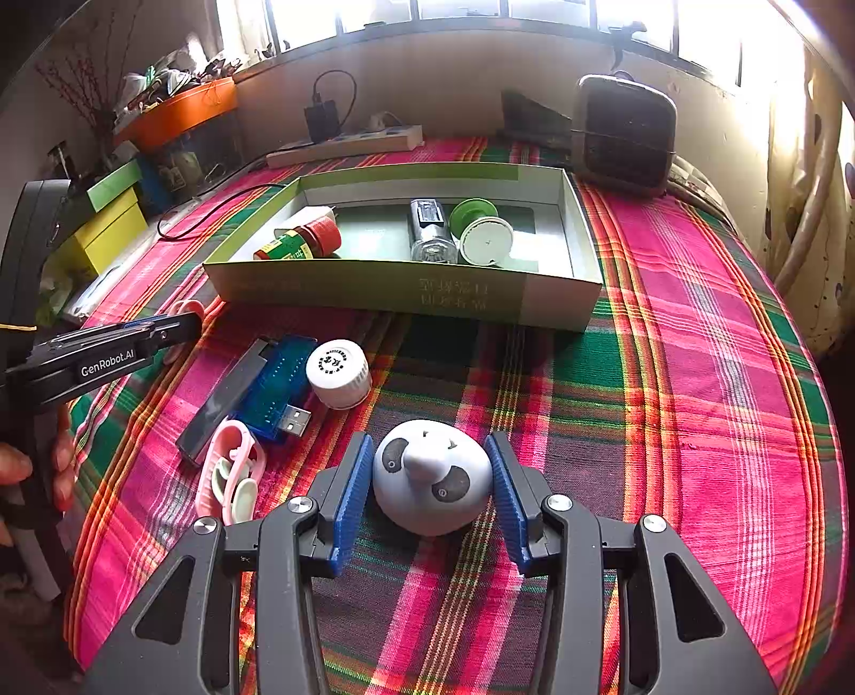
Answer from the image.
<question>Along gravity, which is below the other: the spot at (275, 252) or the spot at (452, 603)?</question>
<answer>spot at (452, 603)</answer>
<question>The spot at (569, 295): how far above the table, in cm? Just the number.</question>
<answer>2.5</answer>
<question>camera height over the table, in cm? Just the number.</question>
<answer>12.4</answer>
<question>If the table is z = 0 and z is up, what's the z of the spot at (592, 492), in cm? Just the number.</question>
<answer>0.0</answer>
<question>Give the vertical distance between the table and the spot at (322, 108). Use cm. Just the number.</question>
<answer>8.2</answer>
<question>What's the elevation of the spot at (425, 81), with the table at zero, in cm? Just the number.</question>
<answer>9.8</answer>
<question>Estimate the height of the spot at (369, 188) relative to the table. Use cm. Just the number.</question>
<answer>1.7</answer>
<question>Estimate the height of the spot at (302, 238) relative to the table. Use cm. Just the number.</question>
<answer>3.1</answer>
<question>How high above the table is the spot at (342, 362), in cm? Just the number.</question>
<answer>1.8</answer>
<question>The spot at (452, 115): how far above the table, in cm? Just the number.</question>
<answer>3.4</answer>
